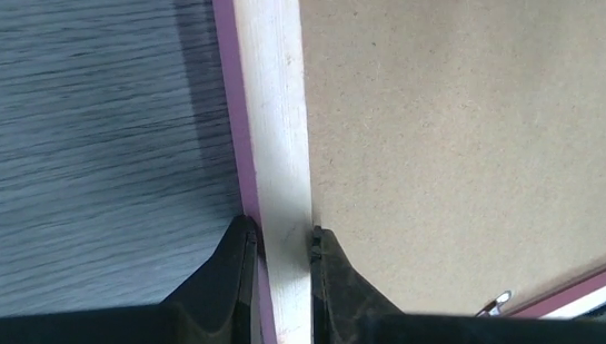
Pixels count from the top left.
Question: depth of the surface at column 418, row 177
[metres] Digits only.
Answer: 0.171

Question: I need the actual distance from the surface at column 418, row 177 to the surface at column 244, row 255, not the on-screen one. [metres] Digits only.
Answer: 0.083

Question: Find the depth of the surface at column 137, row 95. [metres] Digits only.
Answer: 0.120

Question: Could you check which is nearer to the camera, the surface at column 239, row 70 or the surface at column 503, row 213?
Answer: surface at column 239, row 70

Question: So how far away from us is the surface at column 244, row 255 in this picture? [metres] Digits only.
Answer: 0.112

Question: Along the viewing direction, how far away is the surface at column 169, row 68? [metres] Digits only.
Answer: 0.120

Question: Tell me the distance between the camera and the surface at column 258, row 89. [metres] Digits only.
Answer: 0.119

